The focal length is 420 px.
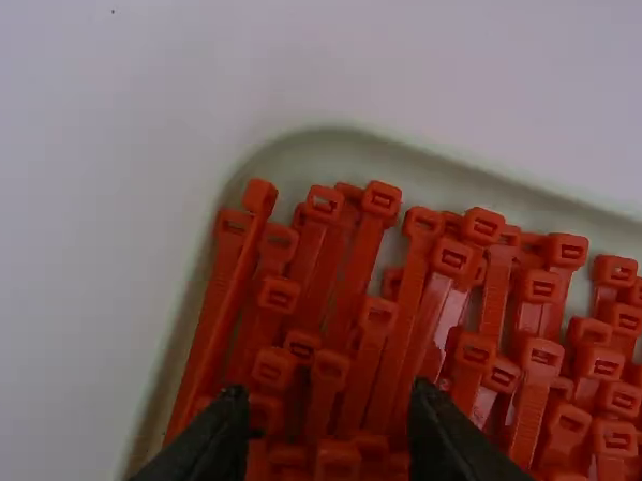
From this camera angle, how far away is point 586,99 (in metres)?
0.12

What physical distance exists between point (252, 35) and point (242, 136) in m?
0.03

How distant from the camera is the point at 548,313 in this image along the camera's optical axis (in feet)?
0.35

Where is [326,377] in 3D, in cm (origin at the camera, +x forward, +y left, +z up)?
(10.0, -0.1, -3.3)

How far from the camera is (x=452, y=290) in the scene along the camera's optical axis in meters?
0.10

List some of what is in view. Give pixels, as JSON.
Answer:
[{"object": "cable ties", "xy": [342, 312]}]

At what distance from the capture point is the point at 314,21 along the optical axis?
123 millimetres

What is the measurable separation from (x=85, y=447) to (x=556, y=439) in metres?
0.12

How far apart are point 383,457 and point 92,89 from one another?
0.406ft

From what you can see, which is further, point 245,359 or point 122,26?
point 122,26

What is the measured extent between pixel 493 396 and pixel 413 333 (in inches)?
1.00

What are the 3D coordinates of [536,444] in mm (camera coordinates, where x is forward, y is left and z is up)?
(99, -53, -50)

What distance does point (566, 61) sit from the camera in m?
0.12

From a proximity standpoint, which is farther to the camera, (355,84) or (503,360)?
(355,84)

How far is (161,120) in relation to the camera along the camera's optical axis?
0.12 metres

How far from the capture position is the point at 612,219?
111 mm

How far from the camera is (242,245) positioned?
104 millimetres
